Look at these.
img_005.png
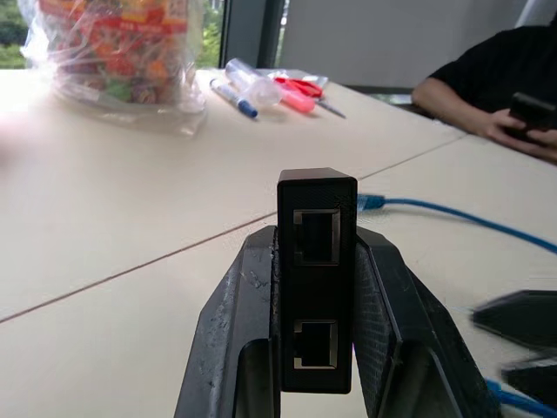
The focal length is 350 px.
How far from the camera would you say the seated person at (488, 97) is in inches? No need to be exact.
34

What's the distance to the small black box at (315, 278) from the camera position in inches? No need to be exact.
3

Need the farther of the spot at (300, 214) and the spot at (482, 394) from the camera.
spot at (300, 214)

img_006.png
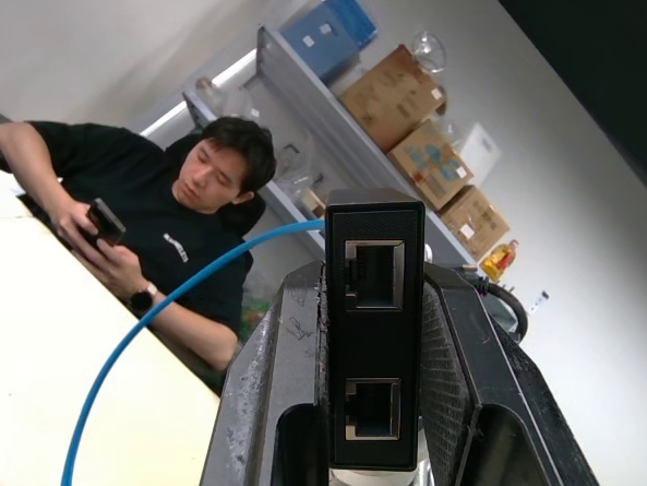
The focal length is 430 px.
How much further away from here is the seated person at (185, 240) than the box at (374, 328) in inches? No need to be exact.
37

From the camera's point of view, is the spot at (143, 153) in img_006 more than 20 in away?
yes

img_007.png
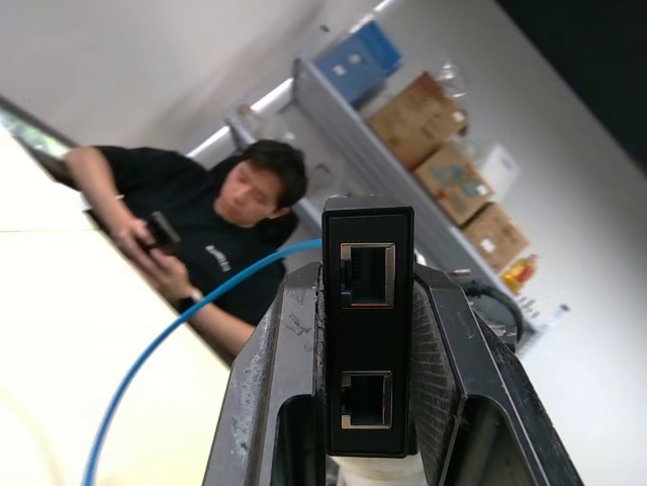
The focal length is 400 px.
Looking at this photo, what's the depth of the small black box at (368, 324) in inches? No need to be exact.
3

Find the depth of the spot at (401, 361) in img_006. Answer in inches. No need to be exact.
3

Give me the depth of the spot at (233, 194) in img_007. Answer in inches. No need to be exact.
41

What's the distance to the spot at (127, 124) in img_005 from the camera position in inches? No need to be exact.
13

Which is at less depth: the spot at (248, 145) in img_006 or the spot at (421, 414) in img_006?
spot at (421, 414) in img_006

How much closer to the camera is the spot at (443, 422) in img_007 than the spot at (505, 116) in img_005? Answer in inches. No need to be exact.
24

